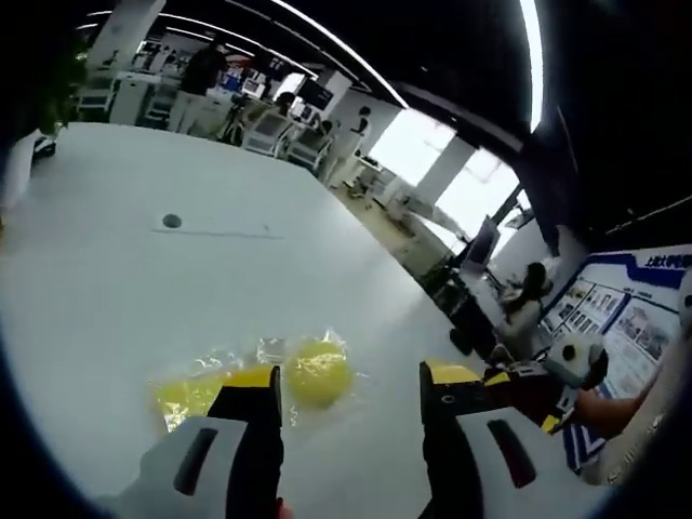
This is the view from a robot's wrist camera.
Which is closer: the spot at (x=399, y=114), the spot at (x=285, y=359)? spot at (x=285, y=359)
Farther one, the round block located at (x=318, y=371) or the spot at (x=516, y=260)? spot at (x=516, y=260)
Can you measure the round block located at (x=318, y=371) to the spot at (x=516, y=260)? I need it in feet. Roughly is fine. 15
How far off is the spot at (x=355, y=202) from whoever took this picture? I need it in feet. Roughly is fine. 14
Given the spot at (x=281, y=292) and the spot at (x=401, y=210), return the one farther from the camera. spot at (x=401, y=210)
Work out how far the spot at (x=268, y=338) is from the camera's viewpoint. I need it in feet. Roughly is fine. 1
